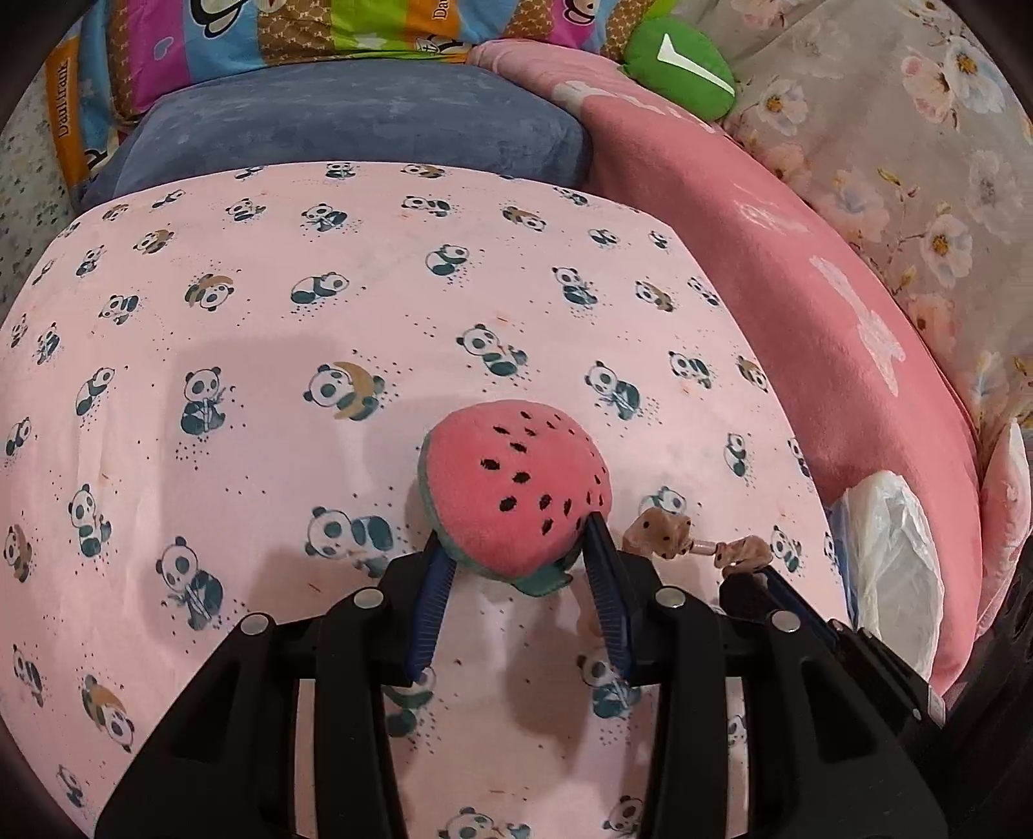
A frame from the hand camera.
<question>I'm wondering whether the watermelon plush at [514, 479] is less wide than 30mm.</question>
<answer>No.</answer>
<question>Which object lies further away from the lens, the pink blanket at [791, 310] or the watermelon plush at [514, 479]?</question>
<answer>The pink blanket.</answer>
